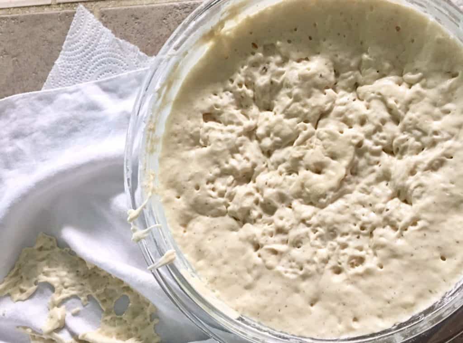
From where the picture was taken, the white paper towel at pixel x=93, y=54 is about 61.3 cm away.
